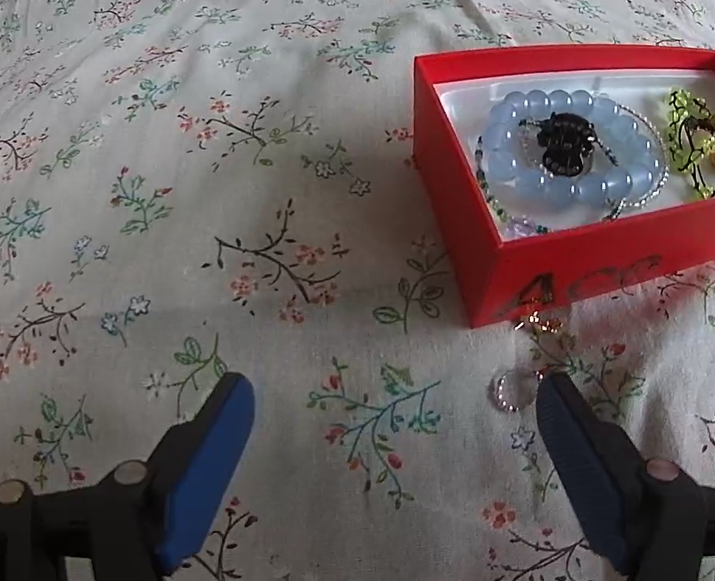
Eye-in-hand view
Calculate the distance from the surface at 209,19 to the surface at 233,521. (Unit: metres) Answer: It comes to 0.335 meters.
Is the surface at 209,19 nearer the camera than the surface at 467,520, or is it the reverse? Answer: The surface at 467,520 is closer.
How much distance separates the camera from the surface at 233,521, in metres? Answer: Somewhere near 0.139 meters.
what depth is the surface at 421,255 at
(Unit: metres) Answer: Depth: 0.182 meters.
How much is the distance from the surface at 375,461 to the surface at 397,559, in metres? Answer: I get 0.035 meters.
